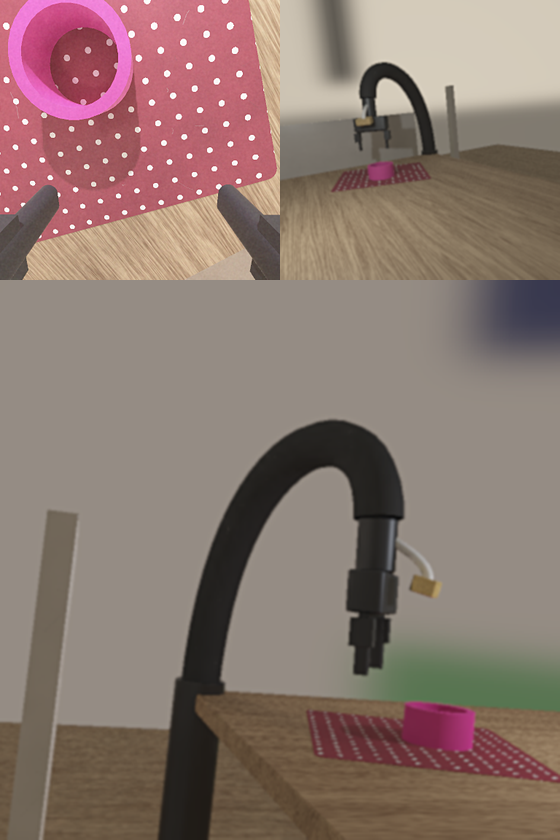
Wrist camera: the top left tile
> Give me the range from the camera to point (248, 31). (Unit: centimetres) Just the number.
18.2
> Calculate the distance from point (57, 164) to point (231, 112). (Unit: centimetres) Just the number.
20.2
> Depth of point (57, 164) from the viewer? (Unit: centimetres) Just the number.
21.0
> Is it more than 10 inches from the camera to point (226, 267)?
Yes
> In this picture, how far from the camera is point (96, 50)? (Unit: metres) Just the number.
0.184
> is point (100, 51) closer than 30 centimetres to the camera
Yes
